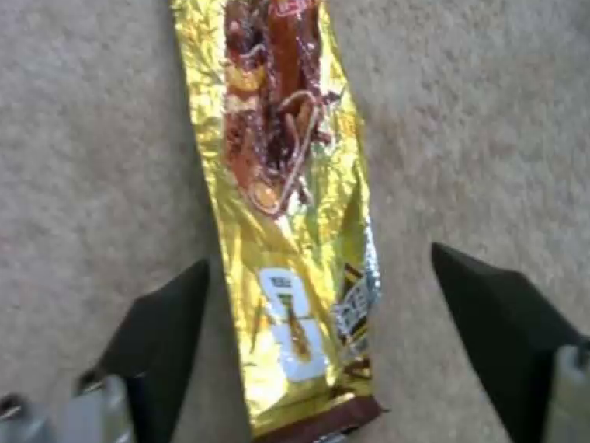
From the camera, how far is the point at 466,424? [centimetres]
14.5 centimetres
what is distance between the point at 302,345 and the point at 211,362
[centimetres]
3.3 centimetres
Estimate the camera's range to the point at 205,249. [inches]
5.8 inches
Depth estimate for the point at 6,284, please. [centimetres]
12.5 centimetres
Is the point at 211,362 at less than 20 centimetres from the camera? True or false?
true
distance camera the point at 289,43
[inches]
6.8 inches
